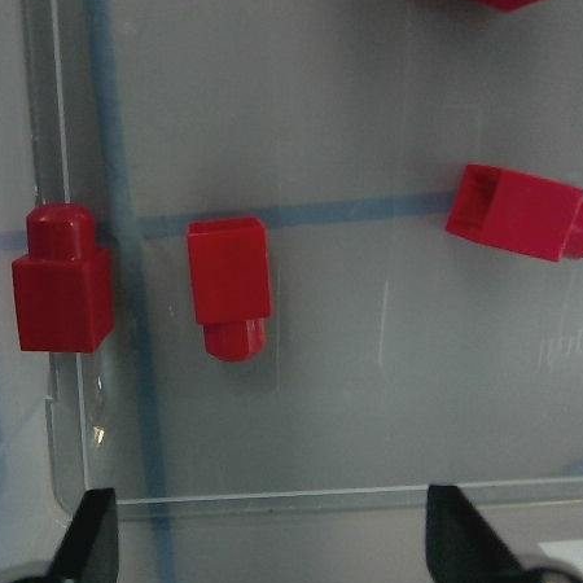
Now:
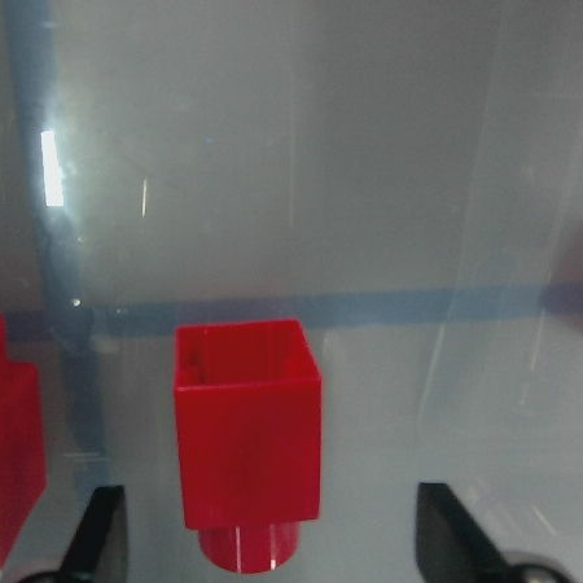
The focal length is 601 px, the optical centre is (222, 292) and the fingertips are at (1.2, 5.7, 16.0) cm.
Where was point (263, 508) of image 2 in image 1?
[238, 305]
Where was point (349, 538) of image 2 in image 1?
[305, 371]
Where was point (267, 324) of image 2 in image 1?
[239, 220]
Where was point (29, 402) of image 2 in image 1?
[104, 267]
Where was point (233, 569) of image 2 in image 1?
[226, 359]
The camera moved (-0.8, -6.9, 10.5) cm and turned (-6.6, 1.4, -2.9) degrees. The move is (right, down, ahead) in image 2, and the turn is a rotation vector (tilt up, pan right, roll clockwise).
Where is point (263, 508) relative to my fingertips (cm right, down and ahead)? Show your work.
Match in image 1: (238, 305)
Lens distortion: small
Without the rotation = (238, 305) rotated by (6.6, -1.4, 2.9) degrees = (224, 236)
Shift in y = 236 - 508 = -272 px
Pixels from centre = 236 - 292 = -56 px
Depth = (focal length * move down - pixels from centre * move ahead) / shift = (601 * (-6.9) - (-56) * 10.5) / (-272) = (-4146.9 - (-588)) / (-272) = -3558.9 / (-272) = 13.1 cm
Right of the camera = (x - centre x) * depth / focal length = (263 - 222) * 13.1 / 601 = 0.9 cm
Down from the camera = (y - centre y) * depth / focal length = (508 - 292) * 13.1 / 601 = 4.7 cm
From the fingertips = (right, down, depth) - fingertips = (0.9, 4.7, 13.1) - (1.2, 5.7, 16.0) = (-0.3, -1.0, -2.9) cm
Between the fingers? maybe
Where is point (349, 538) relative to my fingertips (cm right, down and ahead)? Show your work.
Match in image 1: (305, 371)
Lens distortion: small
Without the rotation = (305, 371) rotated by (6.6, -1.4, 2.9) degrees = (287, 305)
Shift in y = 305 - 538 = -233 px
Pixels from centre = 305 - 292 = 13 px
Depth = (focal length * move down - pixels from centre * move ahead) / shift = (601 * (-6.9) - 13 * 10.5) / (-233) = (-4146.9 - 136.5) / (-233) = -4283.4 / (-233) = 18.4 cm
Right of the camera = (x - centre x) * depth / focal length = (349 - 222) * 18.4 / 601 = 3.9 cm
Down from the camera = (y - centre y) * depth / focal length = (538 - 292) * 18.4 / 601 = 7.5 cm
From the fingertips = (right, down, depth) - fingertips = (3.9, 7.5, 18.4) - (1.2, 5.7, 16.0) = (2.7, 1.8, 2.4) cm
Between the fingers? no
